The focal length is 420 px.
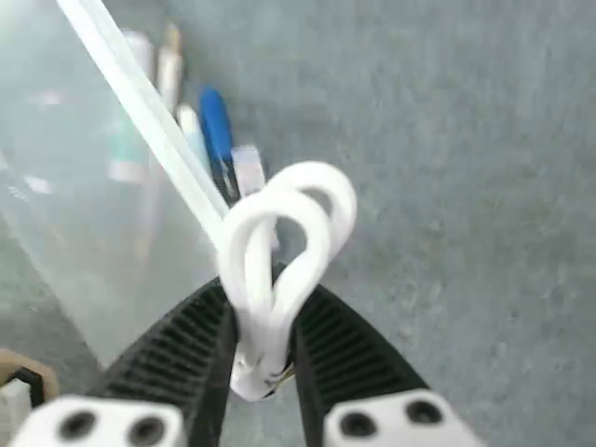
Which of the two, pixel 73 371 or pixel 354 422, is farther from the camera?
pixel 73 371

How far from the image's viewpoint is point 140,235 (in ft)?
0.882

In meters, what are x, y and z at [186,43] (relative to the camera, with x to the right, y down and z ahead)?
(-0.064, -0.107, 0.259)

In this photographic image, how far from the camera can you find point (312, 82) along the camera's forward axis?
25.7 centimetres

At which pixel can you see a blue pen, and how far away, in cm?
(217, 135), 25.0 cm

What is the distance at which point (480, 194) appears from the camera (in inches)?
10.13

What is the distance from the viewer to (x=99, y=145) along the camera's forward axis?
26.5 centimetres

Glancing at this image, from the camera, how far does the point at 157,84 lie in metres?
0.261

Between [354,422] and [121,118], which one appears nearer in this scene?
[354,422]

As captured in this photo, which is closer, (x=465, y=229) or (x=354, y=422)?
(x=354, y=422)

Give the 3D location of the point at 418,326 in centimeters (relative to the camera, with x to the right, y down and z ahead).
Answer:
(7.9, 6.7, 26.5)

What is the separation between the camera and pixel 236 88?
0.260 m

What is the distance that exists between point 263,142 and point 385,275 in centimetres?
11.2

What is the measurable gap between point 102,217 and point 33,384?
118mm

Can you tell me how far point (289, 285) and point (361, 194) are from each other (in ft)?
0.519

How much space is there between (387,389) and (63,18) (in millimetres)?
284

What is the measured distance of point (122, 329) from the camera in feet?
0.901

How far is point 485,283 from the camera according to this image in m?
0.261
